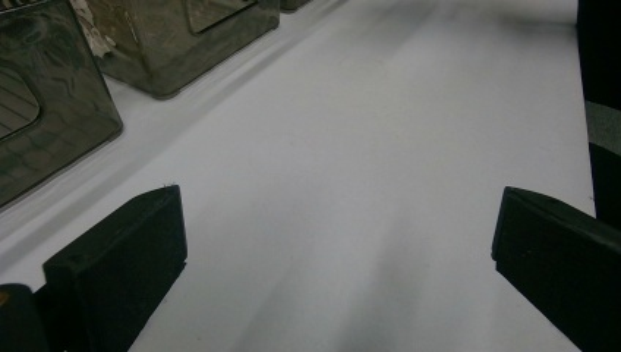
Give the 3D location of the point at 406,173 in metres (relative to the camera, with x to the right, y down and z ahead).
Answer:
(0.056, -0.002, 0.188)

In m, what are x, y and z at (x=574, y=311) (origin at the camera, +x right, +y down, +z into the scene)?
(0.057, 0.029, 0.068)

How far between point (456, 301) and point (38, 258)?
0.604ft

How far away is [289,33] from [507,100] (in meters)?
0.194

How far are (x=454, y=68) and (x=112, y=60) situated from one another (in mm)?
264

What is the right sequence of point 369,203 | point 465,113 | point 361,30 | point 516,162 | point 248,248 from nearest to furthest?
point 248,248
point 369,203
point 516,162
point 465,113
point 361,30

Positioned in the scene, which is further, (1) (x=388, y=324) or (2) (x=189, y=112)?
(2) (x=189, y=112)

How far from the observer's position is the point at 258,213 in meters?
0.162

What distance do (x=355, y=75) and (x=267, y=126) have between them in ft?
0.307

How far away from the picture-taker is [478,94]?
0.249 metres

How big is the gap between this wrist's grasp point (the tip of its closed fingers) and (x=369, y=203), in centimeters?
6.3

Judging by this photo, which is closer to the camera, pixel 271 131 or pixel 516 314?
pixel 516 314

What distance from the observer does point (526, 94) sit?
0.831 ft

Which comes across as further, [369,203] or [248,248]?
[369,203]

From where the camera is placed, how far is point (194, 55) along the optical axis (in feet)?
0.716

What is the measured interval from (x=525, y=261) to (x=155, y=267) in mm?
88

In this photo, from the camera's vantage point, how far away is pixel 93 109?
0.558 feet

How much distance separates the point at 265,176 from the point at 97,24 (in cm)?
13.9

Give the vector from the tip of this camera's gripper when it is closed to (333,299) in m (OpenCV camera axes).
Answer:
(0.000, 0.045, 0.023)

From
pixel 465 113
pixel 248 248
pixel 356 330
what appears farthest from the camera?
pixel 465 113

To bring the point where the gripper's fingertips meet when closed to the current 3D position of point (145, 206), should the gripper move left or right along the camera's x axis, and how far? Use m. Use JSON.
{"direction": "left", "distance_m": 0.046}

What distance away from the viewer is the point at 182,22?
19.9 centimetres

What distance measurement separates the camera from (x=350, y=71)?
0.847 ft

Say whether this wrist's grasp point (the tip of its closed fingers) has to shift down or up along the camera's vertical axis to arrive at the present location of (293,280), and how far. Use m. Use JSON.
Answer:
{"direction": "down", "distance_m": 0.039}

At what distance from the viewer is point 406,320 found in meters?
0.133

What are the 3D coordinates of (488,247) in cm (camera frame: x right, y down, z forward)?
(8.9, 3.6, 15.9)

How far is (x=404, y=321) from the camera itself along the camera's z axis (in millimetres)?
132
